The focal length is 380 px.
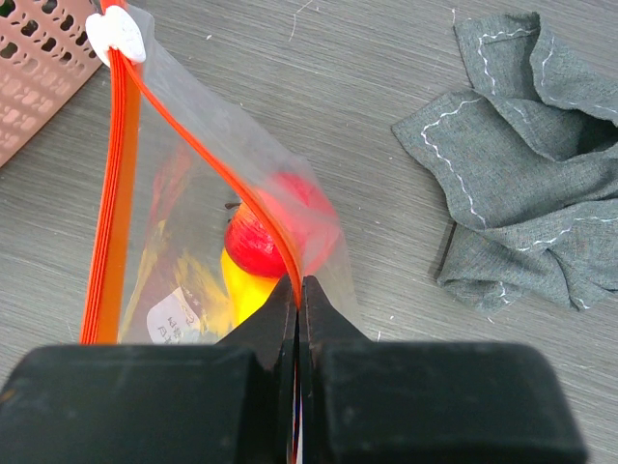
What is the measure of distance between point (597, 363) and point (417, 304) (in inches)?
7.26

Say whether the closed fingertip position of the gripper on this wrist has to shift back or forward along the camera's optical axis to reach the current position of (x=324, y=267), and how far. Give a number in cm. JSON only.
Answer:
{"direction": "forward", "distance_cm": 20.6}

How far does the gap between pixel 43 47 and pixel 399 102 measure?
12.22 inches

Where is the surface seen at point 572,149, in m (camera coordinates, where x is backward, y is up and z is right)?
(-0.339, 0.079, 0.243)

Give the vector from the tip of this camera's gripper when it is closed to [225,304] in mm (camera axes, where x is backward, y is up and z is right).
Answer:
(-190, -43, -68)

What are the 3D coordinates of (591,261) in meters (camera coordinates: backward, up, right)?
(-0.339, -0.023, 0.260)

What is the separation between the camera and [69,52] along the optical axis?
1.056 feet

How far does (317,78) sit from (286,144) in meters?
0.073

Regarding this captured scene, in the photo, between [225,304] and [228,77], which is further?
[228,77]

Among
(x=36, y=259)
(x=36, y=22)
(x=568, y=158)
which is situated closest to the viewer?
(x=36, y=22)

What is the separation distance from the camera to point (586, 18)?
0.383m

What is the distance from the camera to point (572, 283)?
1.116 ft

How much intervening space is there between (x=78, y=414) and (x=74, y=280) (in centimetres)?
38.4

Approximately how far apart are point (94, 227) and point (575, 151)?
0.452m

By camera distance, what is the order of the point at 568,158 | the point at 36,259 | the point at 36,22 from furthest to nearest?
the point at 36,259 → the point at 568,158 → the point at 36,22

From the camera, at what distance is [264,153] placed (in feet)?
1.201

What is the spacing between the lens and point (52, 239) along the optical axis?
35.9cm

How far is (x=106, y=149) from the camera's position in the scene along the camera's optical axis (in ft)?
1.199

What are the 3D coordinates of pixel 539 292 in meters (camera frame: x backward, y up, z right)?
(-0.337, -0.050, 0.211)

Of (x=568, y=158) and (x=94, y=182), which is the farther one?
(x=94, y=182)

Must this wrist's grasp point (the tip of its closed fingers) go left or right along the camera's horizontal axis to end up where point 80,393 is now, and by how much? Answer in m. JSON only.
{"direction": "left", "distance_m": 0.017}

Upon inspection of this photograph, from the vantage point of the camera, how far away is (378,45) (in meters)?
0.377

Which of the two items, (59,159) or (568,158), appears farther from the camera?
(59,159)

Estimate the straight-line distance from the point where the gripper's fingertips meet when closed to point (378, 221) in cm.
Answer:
23.2

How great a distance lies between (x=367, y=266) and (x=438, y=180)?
103 mm

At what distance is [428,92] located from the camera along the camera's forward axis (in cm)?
37.5

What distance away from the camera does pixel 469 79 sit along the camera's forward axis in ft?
1.235
